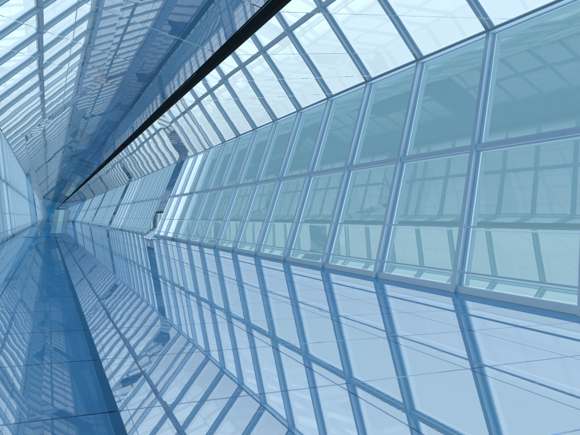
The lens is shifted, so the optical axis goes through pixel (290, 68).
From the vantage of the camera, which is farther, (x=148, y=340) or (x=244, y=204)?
(x=244, y=204)

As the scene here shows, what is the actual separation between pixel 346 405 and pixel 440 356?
1.34 m

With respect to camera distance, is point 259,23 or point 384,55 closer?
point 259,23

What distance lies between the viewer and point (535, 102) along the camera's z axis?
180ft

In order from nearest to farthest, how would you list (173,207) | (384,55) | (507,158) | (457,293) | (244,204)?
(457,293) < (384,55) < (173,207) < (244,204) < (507,158)

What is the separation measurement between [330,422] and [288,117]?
14.5 metres

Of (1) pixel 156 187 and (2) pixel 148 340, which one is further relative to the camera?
(1) pixel 156 187

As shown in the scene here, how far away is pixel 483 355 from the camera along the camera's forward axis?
354 cm

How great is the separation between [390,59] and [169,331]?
7.37 m

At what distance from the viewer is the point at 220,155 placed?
22.6m

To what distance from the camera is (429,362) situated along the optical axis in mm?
3329

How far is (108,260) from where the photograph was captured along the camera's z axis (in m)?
10.6

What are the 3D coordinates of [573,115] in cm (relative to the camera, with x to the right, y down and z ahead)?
(3248, 541, 5495)

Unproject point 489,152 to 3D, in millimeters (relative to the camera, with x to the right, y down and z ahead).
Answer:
(21315, 8995, 51340)

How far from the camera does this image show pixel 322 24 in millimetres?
7170

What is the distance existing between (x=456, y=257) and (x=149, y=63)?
20.7 feet

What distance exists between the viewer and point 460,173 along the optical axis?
49.0 metres

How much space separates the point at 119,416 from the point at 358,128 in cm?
1005

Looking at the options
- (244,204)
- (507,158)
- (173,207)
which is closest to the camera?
(173,207)

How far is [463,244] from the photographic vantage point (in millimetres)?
7433

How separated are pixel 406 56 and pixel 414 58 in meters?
0.33

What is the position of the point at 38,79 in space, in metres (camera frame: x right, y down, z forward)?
(-6.25, 0.27, 11.93)

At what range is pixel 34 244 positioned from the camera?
15540 millimetres
